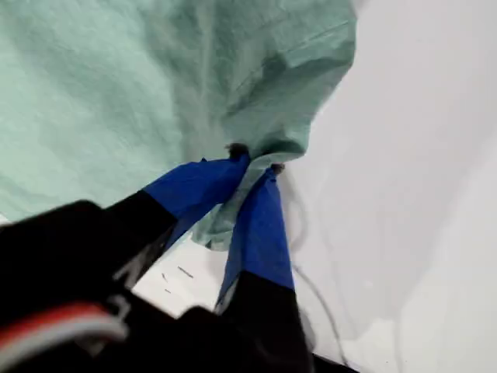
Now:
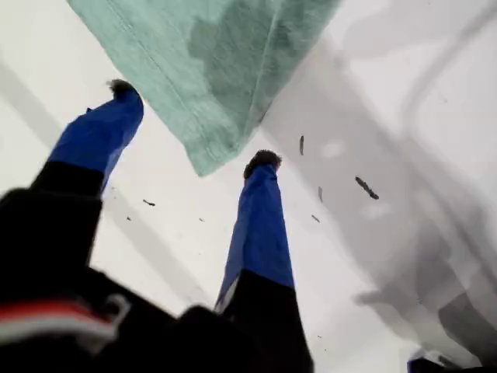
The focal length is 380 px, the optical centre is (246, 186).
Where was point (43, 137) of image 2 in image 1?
out of view
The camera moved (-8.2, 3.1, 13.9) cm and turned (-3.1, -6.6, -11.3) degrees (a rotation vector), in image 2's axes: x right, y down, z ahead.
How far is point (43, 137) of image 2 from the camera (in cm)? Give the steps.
Same point in image 1: out of view, so can't triangulate
Depth by eye ≈ 30.8 cm
